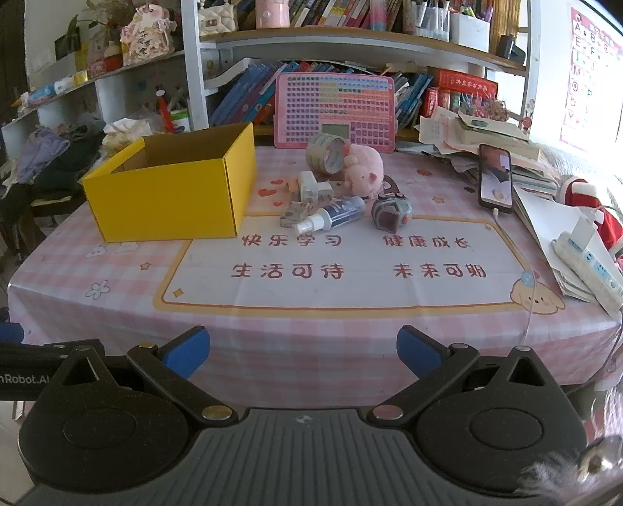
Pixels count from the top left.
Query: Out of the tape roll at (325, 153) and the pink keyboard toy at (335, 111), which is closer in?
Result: tape roll
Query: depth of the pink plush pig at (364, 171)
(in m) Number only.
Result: 0.465
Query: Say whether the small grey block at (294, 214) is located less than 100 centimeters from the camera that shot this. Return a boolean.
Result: true
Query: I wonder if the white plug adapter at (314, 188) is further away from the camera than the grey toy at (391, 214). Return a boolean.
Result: true
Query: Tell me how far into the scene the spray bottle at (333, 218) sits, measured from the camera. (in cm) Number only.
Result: 40.1
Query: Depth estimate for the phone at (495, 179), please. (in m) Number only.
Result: 0.469
